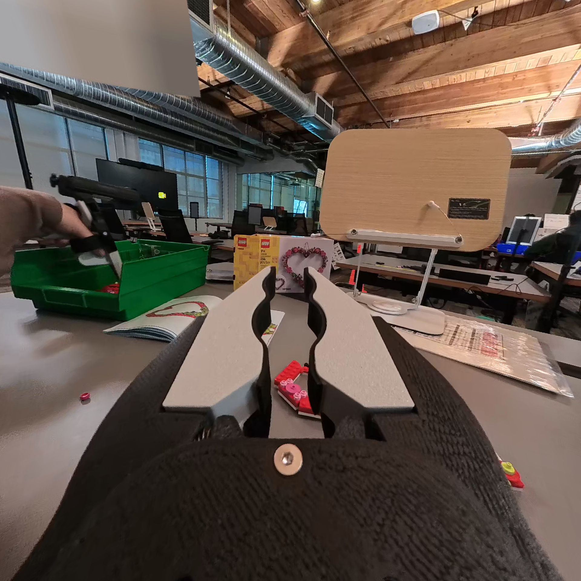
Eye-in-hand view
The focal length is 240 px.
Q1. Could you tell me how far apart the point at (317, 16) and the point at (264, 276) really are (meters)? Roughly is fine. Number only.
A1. 4.60

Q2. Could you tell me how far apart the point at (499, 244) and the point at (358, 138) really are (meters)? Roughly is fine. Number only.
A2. 3.83

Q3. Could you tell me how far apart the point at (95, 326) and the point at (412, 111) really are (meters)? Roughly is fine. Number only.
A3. 6.29

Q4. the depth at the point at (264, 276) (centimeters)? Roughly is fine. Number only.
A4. 12

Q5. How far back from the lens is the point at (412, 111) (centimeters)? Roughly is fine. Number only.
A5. 480

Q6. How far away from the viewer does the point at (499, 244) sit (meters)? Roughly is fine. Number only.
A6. 3.27

